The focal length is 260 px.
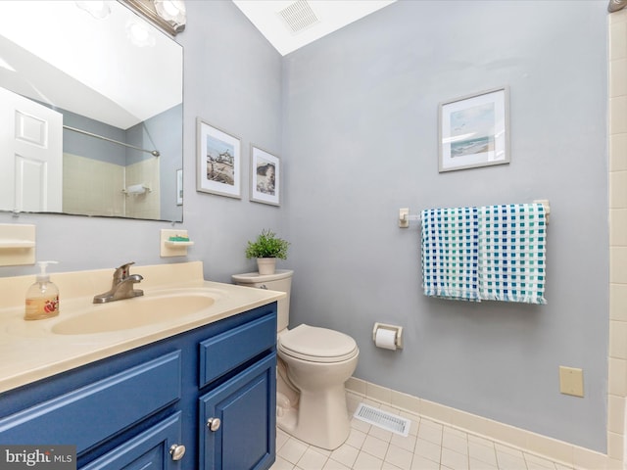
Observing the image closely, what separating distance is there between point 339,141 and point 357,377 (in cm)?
156

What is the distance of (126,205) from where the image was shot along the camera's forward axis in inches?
42.9

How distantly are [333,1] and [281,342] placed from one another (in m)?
2.00

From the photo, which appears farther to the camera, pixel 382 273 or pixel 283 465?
pixel 382 273

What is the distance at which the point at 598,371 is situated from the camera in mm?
1133

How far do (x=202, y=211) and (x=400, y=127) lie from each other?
1.24m

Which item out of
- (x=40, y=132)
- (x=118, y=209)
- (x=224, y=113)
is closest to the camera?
(x=40, y=132)

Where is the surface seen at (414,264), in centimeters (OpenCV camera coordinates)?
(59, 17, 150)

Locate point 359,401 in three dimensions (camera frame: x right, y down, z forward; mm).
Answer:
(284, 1040, 1605)

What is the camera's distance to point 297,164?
1.92 meters

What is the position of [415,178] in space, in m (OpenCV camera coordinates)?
(0.59, -0.33, 1.50)

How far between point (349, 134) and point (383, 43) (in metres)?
0.57

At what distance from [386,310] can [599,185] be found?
3.75ft

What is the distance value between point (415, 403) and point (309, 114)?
1998mm

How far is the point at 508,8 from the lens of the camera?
4.20ft

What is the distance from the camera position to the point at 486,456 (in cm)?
121

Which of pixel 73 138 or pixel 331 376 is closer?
pixel 73 138

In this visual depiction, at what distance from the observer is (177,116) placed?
50.2 inches

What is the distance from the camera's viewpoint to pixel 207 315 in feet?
2.46

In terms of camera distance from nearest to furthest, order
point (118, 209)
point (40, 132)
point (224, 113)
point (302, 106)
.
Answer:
point (40, 132) < point (118, 209) < point (224, 113) < point (302, 106)

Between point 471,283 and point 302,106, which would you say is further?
point 302,106

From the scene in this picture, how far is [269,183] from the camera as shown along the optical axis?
1.83 meters

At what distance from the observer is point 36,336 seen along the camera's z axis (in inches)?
23.3
